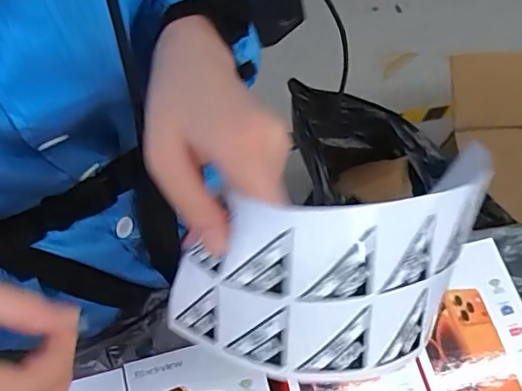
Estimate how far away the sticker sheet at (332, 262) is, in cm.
25.0
